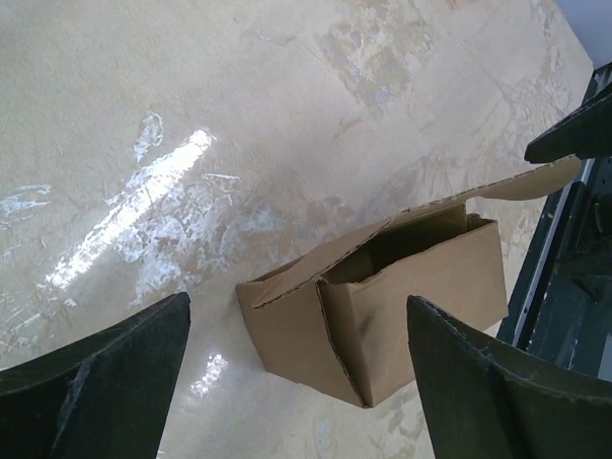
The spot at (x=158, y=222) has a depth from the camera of 236 millimeters.
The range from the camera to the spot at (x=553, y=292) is 409 millimeters.
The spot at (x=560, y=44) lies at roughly 521 millimeters from the camera.
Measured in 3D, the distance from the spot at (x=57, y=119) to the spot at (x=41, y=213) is 53 millimeters.
